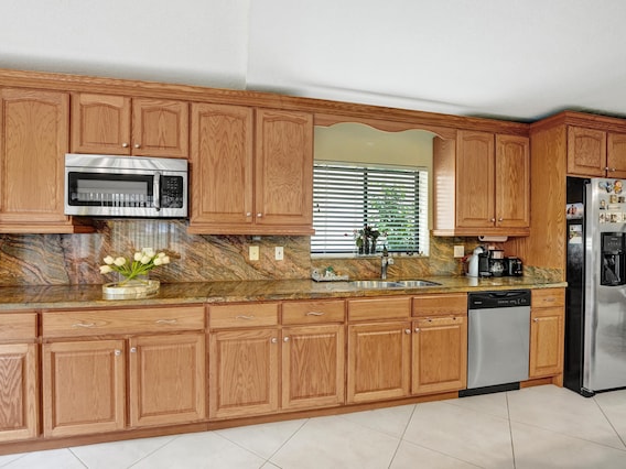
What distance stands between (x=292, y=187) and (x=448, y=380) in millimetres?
1886

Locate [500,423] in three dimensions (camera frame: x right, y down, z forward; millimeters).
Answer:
(1279, 1290, 2553)

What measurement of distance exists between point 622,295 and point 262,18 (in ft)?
11.2

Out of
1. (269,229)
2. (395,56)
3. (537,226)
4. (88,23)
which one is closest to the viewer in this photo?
(88,23)

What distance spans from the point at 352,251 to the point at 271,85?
161cm

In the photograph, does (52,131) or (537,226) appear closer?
(52,131)

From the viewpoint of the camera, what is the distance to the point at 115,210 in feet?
7.91

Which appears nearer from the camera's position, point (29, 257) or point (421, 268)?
point (29, 257)

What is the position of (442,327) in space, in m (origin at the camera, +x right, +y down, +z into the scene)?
(0.98, 0.70, 2.81)

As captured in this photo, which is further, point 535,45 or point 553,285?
point 553,285

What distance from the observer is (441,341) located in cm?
281

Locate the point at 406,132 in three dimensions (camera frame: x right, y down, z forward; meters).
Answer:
(0.89, -0.97, 3.54)

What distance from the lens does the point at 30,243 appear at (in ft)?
8.45

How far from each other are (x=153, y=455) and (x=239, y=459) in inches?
19.9

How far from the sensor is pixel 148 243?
9.18 ft

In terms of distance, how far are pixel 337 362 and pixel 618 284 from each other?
241 centimetres

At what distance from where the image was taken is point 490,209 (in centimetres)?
336

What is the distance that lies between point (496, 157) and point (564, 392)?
205 centimetres

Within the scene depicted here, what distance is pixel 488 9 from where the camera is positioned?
5.89 ft

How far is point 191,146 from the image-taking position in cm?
258

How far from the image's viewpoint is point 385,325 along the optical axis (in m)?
2.66

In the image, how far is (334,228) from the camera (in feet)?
11.2

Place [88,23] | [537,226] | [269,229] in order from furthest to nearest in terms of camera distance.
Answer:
[537,226]
[269,229]
[88,23]
